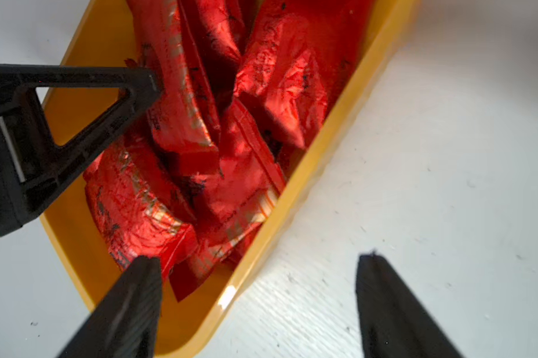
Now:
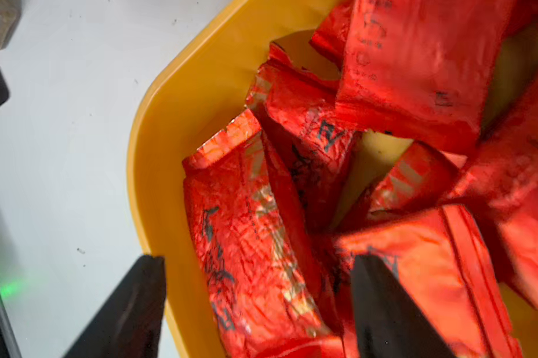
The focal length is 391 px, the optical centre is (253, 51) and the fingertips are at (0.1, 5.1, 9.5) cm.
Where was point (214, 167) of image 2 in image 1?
[99, 164]
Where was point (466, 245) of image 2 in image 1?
[246, 124]
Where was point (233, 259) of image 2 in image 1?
[115, 212]
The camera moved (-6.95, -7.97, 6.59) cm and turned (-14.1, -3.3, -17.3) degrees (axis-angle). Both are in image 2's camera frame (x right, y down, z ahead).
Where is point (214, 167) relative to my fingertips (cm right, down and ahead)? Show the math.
Same point in image 1: (99, 164)
Lens distortion: small
Corrected for the turn = (99, 164) rotated by (14.1, 3.3, 17.3) degrees = (117, 20)
Disparity in y = 20 - 167 = -147 px
Pixels from centre = 20 - 51 = -31 px
Depth = (focal length * move down - pixels from centre * move ahead) / disparity = (391 * (-7.97) - (-31) * 6.59) / (-147) = (-3116.27 - (-204.29)) / (-147) = -2911.98 / (-147) = 19.8 cm
Right of the camera ≈ -2.0 cm
Down from the camera ≈ 5.5 cm
Offset = (right, down, depth) - fingertips = (-2.0, 5.5, 19.8) - (0.1, 5.1, 9.5) = (-2.1, 0.4, 10.3) cm
Would the fingertips close on that exact spot? no
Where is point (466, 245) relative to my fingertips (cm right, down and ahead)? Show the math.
Same point in image 1: (246, 124)
Lens distortion: small
Corrected for the turn = (246, 124) rotated by (14.1, 3.3, 17.3) degrees = (262, 26)
Disparity in y = 26 - 245 = -219 px
Pixels from centre = 26 - 51 = -25 px
Depth = (focal length * move down - pixels from centre * move ahead) / disparity = (391 * (-7.97) - (-25) * 6.59) / (-219) = (-3116.27 - (-164.75)) / (-219) = -2951.52 / (-219) = 13.5 cm
Right of the camera ≈ 7.3 cm
Down from the camera ≈ 6.3 cm
Offset = (right, down, depth) - fingertips = (7.3, 6.3, 13.5) - (0.1, 5.1, 9.5) = (7.2, 1.2, 4.0) cm
Would the fingertips close on that exact spot? no
